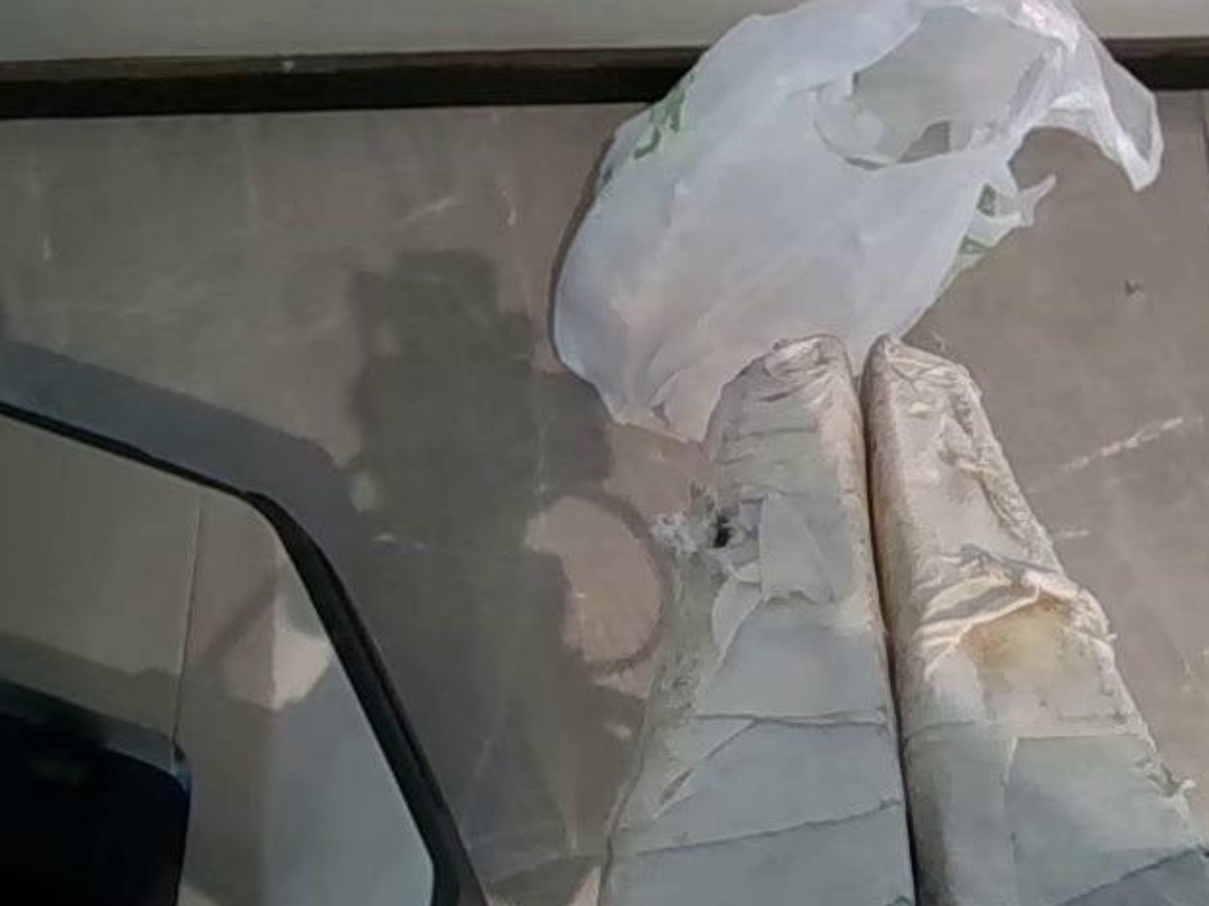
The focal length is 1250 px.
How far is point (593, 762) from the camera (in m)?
0.708
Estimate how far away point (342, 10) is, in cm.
73.9
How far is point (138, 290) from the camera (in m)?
0.779
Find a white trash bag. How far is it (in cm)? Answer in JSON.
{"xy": [806, 188], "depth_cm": 55.1}
